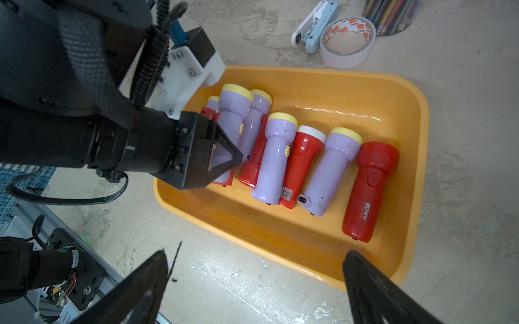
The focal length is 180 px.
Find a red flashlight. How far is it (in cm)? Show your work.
Position in the image: (370, 190)
Endpoints: (350, 236), (383, 142)
Apparent size = sqrt((383 - 350)^2 + (236 - 142)^2) = 100 px
Real size: about 12.1 cm
Depth = focal length * real size / apparent size = 180 * 12.1 / 100 = 21.8 cm
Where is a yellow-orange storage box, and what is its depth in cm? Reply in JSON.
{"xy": [281, 252], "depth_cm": 22.7}
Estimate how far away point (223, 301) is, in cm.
28.5
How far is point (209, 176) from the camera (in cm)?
19.9
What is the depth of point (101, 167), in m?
0.14
